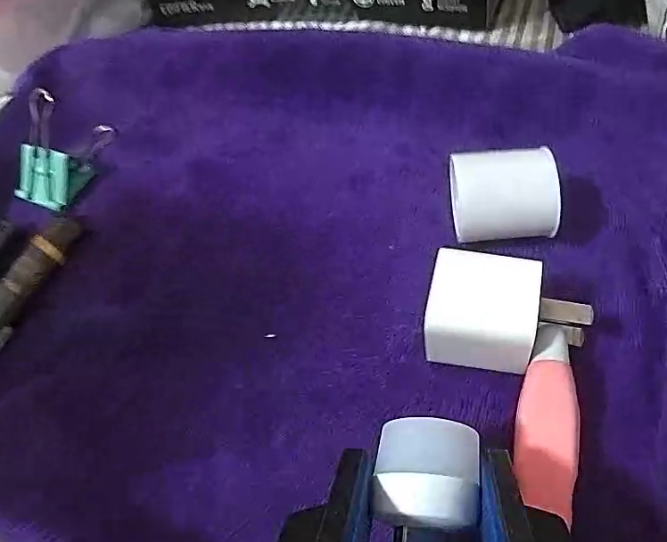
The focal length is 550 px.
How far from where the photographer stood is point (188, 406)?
0.163 metres

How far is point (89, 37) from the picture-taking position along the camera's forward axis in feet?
1.039

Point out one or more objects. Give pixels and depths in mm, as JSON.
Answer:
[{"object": "white roll", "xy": [505, 192], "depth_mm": 156}, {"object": "white charger cube", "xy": [486, 307], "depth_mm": 133}, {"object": "pink stick", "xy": [548, 423], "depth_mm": 123}, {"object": "pale USB light", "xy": [421, 469], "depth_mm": 103}]

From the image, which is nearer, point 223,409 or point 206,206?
point 223,409

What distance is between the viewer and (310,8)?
0.929 feet

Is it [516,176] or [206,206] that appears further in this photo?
[206,206]

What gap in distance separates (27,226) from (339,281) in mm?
160

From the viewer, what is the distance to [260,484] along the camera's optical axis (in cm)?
14.4

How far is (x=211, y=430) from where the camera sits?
15.7cm

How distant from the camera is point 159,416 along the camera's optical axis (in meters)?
0.163

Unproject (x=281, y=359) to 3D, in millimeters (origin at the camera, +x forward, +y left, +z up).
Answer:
(166, 16, -27)

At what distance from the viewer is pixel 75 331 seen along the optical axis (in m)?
0.190

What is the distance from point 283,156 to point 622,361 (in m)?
0.149

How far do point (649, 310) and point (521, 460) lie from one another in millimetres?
68

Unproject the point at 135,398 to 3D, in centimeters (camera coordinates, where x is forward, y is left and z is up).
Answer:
(16.8, 6.6, -4.0)

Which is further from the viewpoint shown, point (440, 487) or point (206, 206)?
point (206, 206)

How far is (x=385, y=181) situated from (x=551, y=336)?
90 millimetres

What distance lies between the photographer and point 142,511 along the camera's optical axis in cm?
14.6
